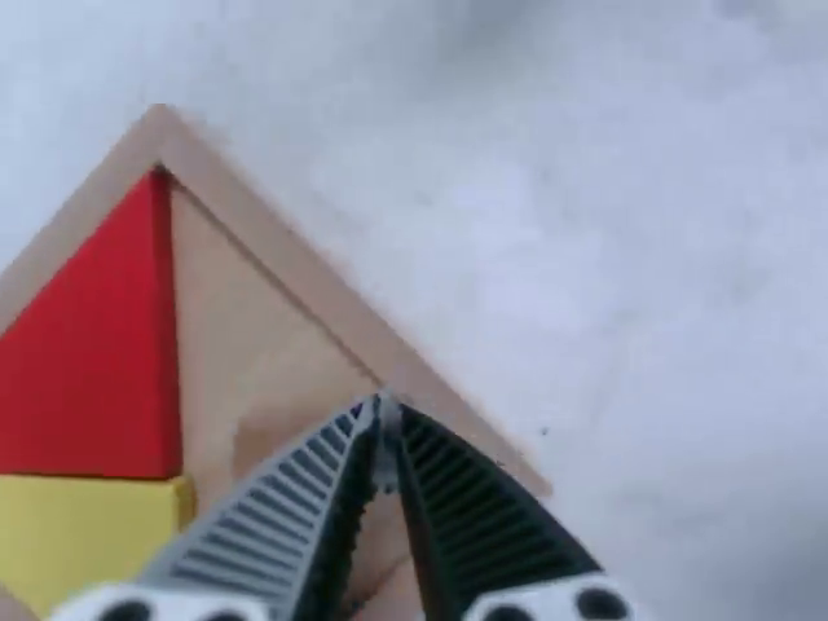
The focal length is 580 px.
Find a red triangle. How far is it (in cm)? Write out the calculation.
Position in the image: (91, 352)
Edges: (13, 324), (174, 324)
Size in the image = 174 − 13 = 161 px
True size ≈ 3.5 cm
Depth = focal length × true size ÷ size in the image = 580 × 3.5 ÷ 161 = 12.6 cm
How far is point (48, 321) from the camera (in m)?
0.129
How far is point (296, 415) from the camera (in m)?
0.134
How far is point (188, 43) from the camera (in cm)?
13.0
